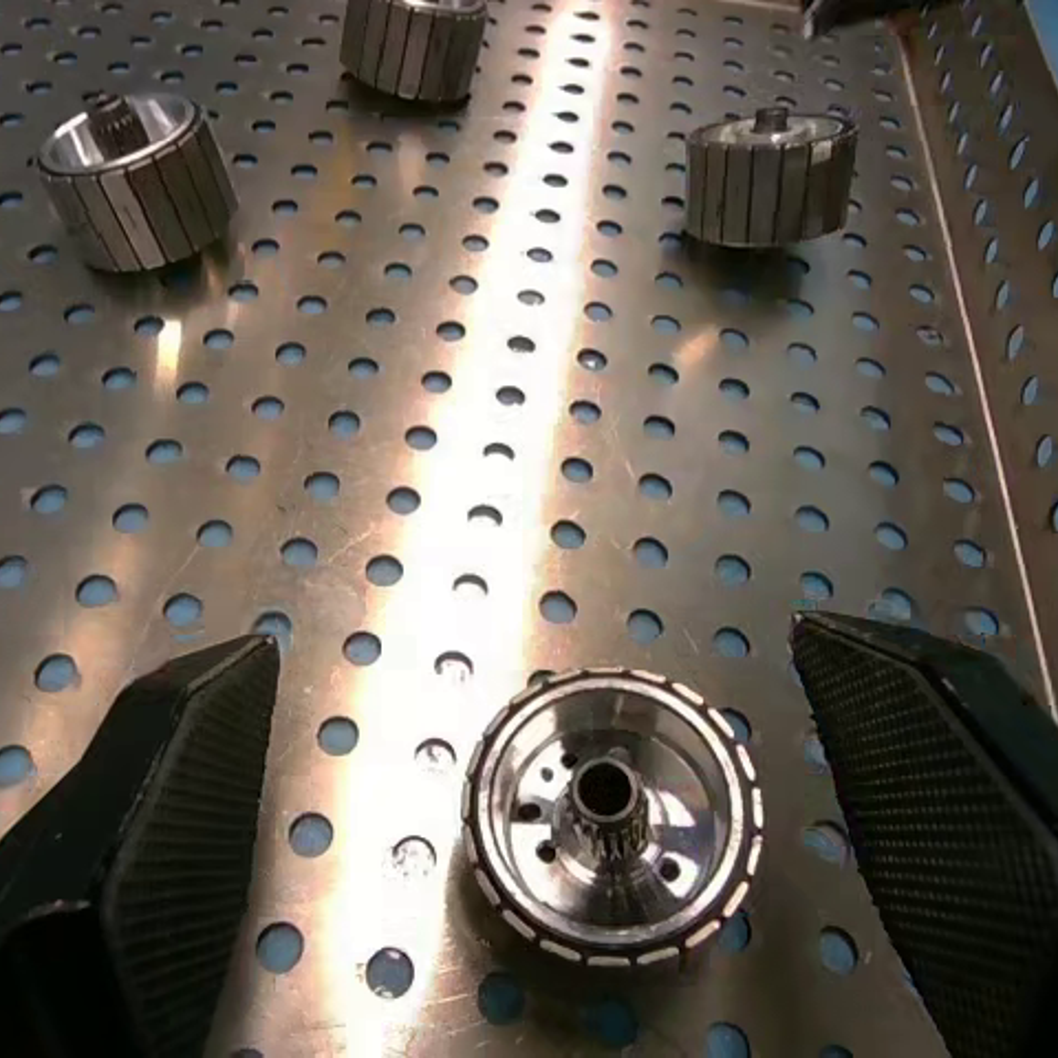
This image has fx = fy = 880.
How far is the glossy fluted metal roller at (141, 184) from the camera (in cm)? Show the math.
True span ≈ 3.5 cm
Endpoints: (99, 100), (178, 258)
Span in pixels = √((178 - 99)² + (258 - 100)²) = 177 px
Depth = focal length · true span / span in pixels = 880 · 3.5 / 177 = 17.4 cm
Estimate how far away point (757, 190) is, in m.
0.188
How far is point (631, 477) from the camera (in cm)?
16.5
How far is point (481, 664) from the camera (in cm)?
14.2
